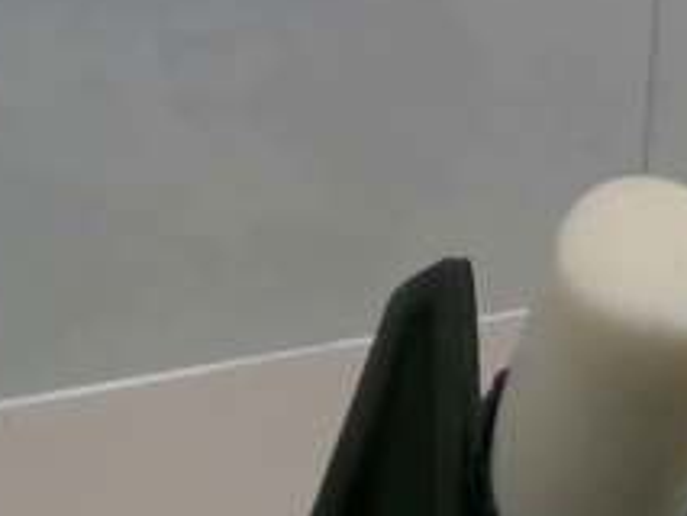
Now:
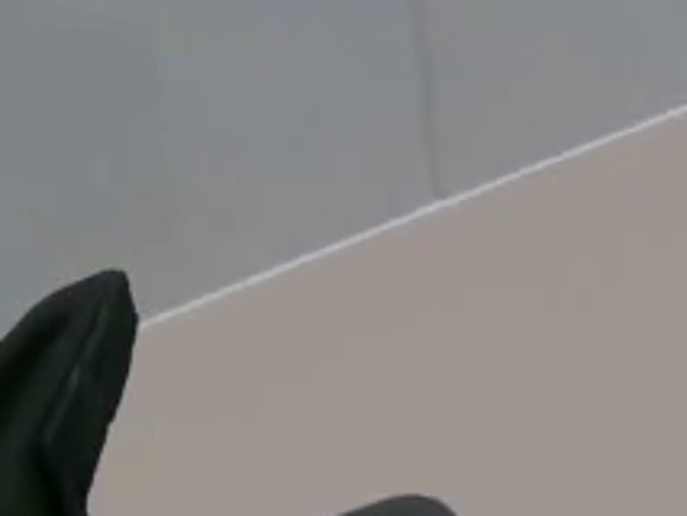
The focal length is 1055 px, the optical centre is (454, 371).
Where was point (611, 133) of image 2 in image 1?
out of view
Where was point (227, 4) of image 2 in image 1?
[488, 55]
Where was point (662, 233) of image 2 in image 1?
out of view
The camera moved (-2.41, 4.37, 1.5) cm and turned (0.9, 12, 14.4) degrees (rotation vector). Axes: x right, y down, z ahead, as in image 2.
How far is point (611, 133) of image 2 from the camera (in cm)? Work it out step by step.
In image 1: out of view, so can't triangulate
Depth by eye ≈ 74.7 cm
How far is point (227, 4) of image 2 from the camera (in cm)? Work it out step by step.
In image 1: (488, 55)
Lens distortion: small
Corrected for the turn = (488, 55) rotated by (-0.9, -12, -14.4) degrees = (188, 95)
Shift in y = 95 - 4 = 91 px
Pixels from centre = 95 - 371 = -276 px
Depth = (focal length · move down - pixels from centre · move ahead) / shift = (1055 · 4.37 - (-276) · 1.5) / 91 = (4610.35 - (-414)) / 91 = 5024.35 / 91 = 55.2 cm
